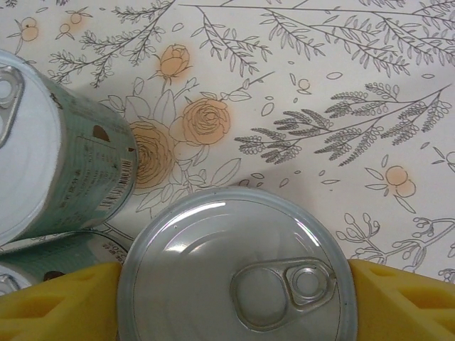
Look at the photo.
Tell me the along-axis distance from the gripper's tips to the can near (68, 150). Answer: 2.3 centimetres more.
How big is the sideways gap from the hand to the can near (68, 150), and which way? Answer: About 5.9 centimetres left, I think.
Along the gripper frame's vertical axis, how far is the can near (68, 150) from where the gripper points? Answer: Move 3.6 centimetres up.
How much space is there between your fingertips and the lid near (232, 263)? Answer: Approximately 1.0 centimetres.
